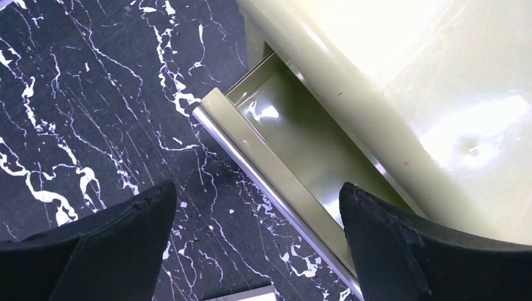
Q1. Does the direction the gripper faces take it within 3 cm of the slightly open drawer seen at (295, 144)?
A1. No

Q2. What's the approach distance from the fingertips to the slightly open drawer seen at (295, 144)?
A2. 62 mm

